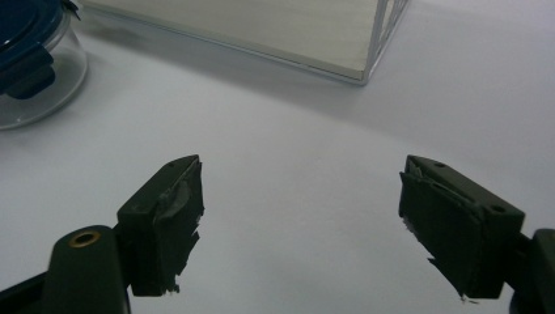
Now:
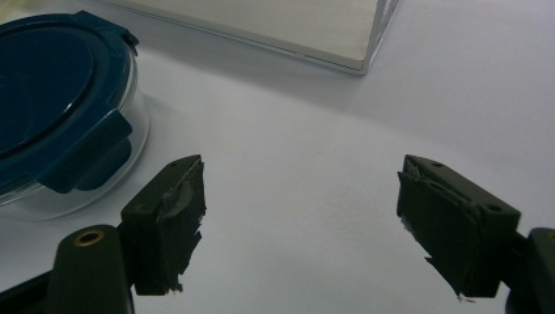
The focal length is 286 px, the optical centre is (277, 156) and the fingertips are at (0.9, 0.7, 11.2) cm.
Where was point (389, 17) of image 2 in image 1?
[390, 30]
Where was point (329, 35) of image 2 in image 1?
[331, 47]
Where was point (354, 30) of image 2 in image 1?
[355, 43]
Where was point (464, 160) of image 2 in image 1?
[463, 166]
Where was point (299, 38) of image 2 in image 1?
[302, 50]
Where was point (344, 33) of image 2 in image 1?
[347, 45]
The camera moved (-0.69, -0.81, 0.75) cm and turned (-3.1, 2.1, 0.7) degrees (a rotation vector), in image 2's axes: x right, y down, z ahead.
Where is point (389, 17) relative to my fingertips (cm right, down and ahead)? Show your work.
Same point in image 1: (390, 30)
Lens distortion: small
Without the rotation = (390, 30) rotated by (3.1, -2.1, -0.7) degrees = (379, 12)
Disparity in x = 379 − 389 = -10 px
Pixels from centre = 379 − 277 = 102 px
Depth = (focal length × move right − pixels from centre × move ahead) / disparity = (286 × (-0.69) − 102 × 0.75) / (-10) = (-197.34 − 76.5) / (-10) = -273.84 / (-10) = 27.4 cm
Right of the camera ≈ 10.9 cm
Down from the camera ≈ -13.5 cm
Offset = (right, down, depth) − fingertips = (10.9, -13.5, 27.4) − (0.9, 0.7, 11.2) = (10.0, -14.2, 16.2) cm
Is that point where the fingertips would close? no
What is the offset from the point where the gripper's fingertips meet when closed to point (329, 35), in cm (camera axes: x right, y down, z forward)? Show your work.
Same point in image 1: (331, 47)
Lens distortion: small
Without the rotation = (331, 47) rotated by (3.1, -2.1, -0.7) degrees = (320, 29)
Disparity in x = 320 − 329 = -9 px, too small to triangulate
Depth by eye ≈ 25.1 cm
Right of the camera = (x − centre x) × depth / focal length = (329 − 277) × 25.1 / 286 = 4.6 cm
Down from the camera = (y − centre y) × depth / focal length = (35 − 156) × 25.1 / 286 = -10.6 cm
Offset = (right, down, depth) − fingertips = (4.6, -10.6, 25.1) − (0.9, 0.7, 11.2) = (3.7, -11.3, 13.9) cm
Is that point where the fingertips would close? no
